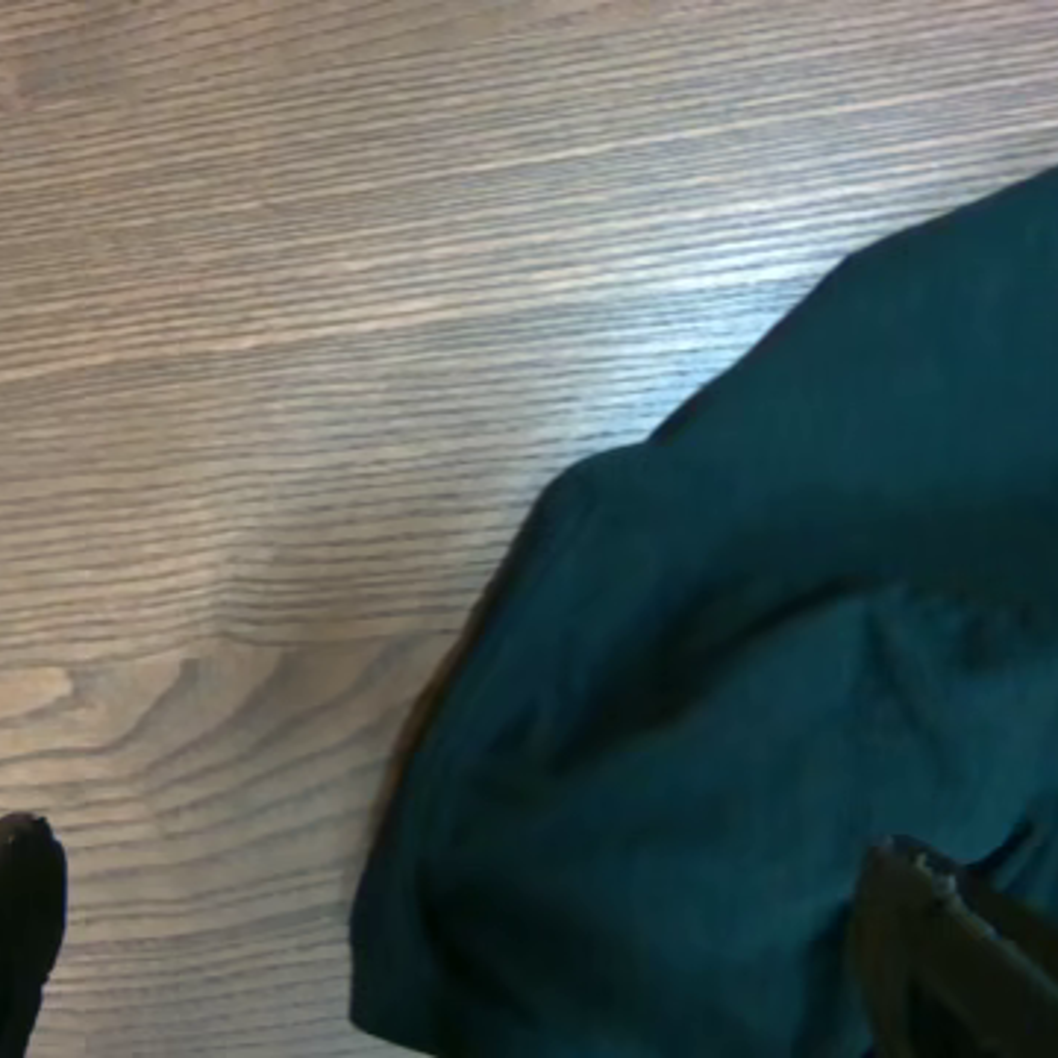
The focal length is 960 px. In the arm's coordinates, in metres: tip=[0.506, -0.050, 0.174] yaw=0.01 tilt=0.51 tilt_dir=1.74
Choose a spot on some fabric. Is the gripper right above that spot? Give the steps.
Fabric: pixel (968, 598)
Spot straight below the gripper: (517, 683)
Offset right in the picture ≈ 0.120 m
Offset up in the picture ≈ 0.025 m
Picture right, in the arm's axes = (cos(yaw), sin(yaw)) = (cos(0.01), sin(0.01)) = (1.000, 0.010)
Picture up, in the arm's axes = (-sin(yaw), cos(yaw)) = (-0.010, 1.000)
Move = offset right × picture right + offset up × picture up = 0.120 × (1.000, 0.010) + 0.025 × (-0.010, 1.000) = (0.120, 0.026) m
Target = tip + move = (0.506, -0.050) + (0.120, 0.026) = (0.626, -0.024) m
Length of the move = √(0.120² + 0.026²) = 0.123 m
Lined up (within 0.02 m)? 0.123 ≥ 0.02, so no
